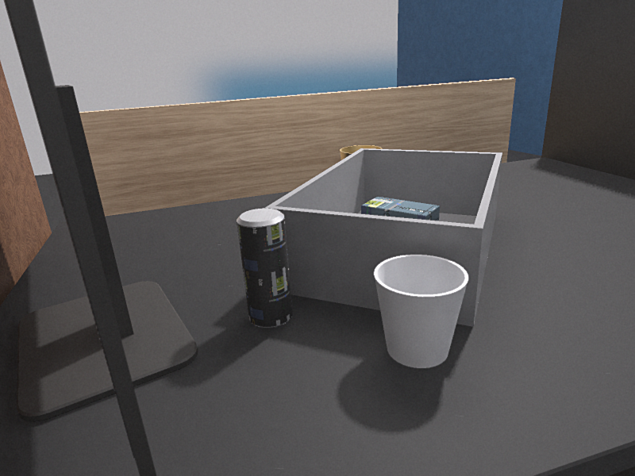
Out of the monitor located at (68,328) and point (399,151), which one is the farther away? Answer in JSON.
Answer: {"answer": "point (399,151)"}
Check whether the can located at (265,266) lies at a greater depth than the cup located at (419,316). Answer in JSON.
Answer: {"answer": true}
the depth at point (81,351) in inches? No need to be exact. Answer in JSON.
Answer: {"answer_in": 19}
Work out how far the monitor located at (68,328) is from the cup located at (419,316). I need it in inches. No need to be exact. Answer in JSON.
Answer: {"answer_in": 16}
